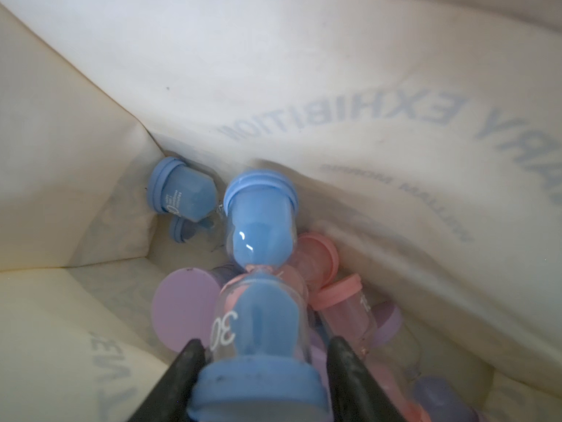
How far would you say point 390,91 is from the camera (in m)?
0.07

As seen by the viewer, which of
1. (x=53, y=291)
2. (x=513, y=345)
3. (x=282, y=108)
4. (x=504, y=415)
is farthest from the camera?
(x=504, y=415)

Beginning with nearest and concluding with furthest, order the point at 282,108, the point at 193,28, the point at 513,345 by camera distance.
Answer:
the point at 193,28
the point at 282,108
the point at 513,345

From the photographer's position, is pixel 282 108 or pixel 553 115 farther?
pixel 282 108

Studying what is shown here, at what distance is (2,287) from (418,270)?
22.4 cm

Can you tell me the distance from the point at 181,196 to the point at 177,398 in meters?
0.14

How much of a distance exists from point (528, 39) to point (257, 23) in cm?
5.8

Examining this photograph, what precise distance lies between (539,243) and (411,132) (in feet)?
0.20

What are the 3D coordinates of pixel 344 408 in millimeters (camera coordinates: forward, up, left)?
(79, -58, -20)

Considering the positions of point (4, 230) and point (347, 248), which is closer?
point (4, 230)

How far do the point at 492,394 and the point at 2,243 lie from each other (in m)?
0.33

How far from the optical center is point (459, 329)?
0.19m

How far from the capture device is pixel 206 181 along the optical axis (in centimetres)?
18.8

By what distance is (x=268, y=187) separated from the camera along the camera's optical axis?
116mm

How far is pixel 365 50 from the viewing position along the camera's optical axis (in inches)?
2.54

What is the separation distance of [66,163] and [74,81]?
0.04 meters

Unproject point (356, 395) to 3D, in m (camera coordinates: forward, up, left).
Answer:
(0.068, -0.047, -0.020)

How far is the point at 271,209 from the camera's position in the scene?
10.9 cm

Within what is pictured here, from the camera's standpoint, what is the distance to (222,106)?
0.09 meters

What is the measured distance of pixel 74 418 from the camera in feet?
0.26

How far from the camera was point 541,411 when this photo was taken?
0.542ft

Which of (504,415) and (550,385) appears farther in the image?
(504,415)

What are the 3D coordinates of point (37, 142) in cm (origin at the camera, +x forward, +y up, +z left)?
(10.3, 2.9, 11.0)
